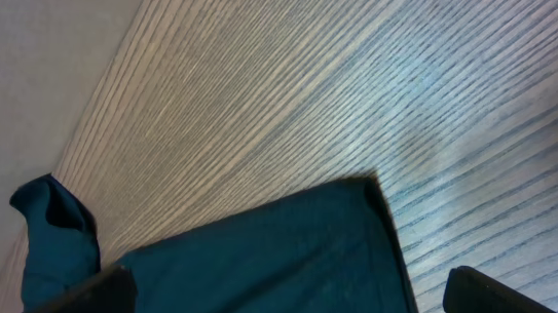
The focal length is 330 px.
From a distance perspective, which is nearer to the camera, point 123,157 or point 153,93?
point 153,93

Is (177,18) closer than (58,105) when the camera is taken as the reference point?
Yes

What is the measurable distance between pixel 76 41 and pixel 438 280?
33.6 centimetres

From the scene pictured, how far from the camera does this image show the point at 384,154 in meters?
0.21

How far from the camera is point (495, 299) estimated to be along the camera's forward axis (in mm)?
71

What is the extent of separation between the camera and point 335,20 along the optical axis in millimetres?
208

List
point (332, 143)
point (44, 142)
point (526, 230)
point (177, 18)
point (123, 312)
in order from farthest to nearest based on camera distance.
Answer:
point (44, 142) > point (177, 18) > point (332, 143) > point (526, 230) > point (123, 312)

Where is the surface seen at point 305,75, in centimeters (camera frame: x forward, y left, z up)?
(22.5, -1.8, 5.5)

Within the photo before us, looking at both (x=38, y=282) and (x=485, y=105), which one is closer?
(x=485, y=105)

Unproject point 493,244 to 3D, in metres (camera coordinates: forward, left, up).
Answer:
(0.181, -0.121, -0.050)

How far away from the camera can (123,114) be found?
1.094ft

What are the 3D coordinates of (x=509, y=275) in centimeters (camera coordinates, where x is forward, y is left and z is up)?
(17.9, -12.9, -6.7)

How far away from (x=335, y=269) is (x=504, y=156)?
130mm

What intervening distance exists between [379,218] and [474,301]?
135 millimetres

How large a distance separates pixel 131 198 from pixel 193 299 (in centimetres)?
12.2

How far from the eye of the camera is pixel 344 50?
0.21 metres

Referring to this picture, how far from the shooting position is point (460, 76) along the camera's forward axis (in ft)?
0.58

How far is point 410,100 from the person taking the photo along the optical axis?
0.19 metres

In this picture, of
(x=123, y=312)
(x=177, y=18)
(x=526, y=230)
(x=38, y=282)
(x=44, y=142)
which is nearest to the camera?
(x=123, y=312)

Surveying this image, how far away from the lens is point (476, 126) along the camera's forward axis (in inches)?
6.95

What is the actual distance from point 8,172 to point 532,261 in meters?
0.49

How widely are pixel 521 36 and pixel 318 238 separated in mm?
170

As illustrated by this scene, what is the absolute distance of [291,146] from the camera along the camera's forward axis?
0.24m
